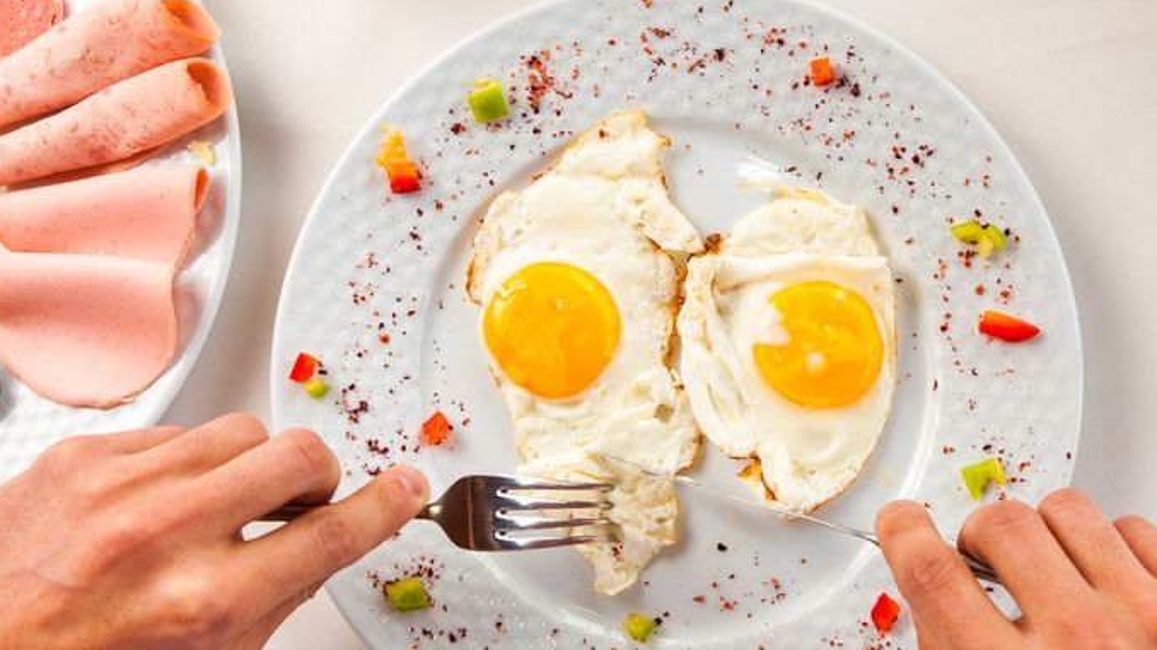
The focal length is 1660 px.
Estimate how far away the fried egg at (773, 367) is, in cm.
56.3
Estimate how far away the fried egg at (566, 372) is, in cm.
57.0
